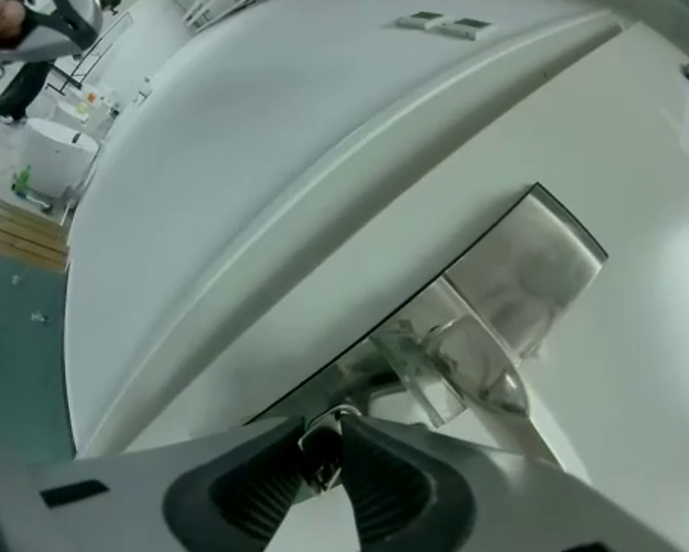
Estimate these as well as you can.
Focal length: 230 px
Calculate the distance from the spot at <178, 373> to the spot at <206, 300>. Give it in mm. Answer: About 91 millimetres apart.
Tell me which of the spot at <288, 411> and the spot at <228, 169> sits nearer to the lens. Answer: The spot at <288, 411>, it seems.
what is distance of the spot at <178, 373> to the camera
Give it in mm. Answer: I'd estimate 204 millimetres.
